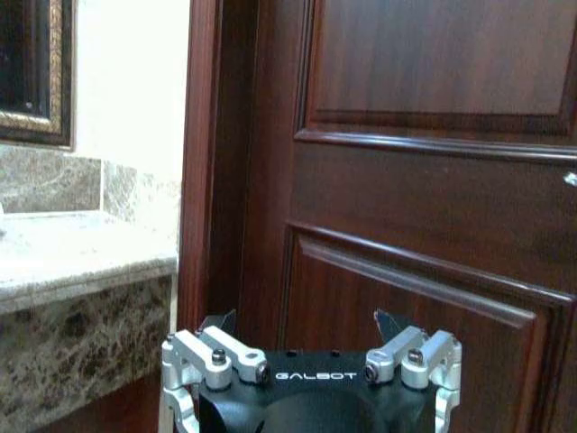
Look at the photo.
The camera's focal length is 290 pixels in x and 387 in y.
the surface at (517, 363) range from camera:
40 centimeters
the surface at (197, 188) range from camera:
59 centimeters
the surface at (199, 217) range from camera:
59 centimeters
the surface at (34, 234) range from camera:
58 centimeters
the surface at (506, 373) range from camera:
41 centimeters
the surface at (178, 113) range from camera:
65 centimeters
